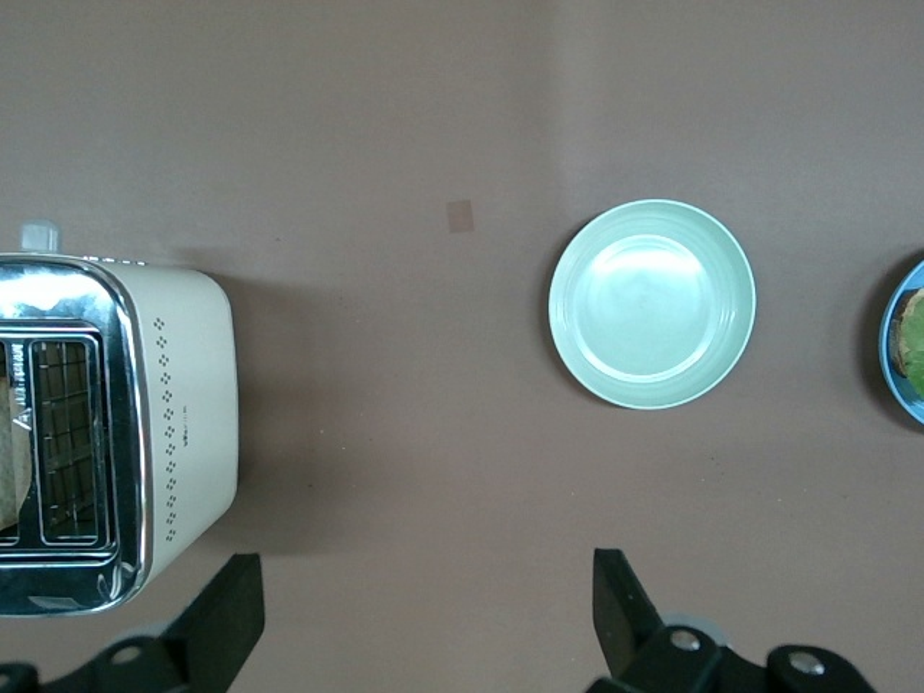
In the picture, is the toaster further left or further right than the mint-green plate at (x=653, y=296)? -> left
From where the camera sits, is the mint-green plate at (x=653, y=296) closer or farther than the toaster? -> farther
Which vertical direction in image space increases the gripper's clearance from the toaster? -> down
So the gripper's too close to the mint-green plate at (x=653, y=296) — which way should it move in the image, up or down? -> down
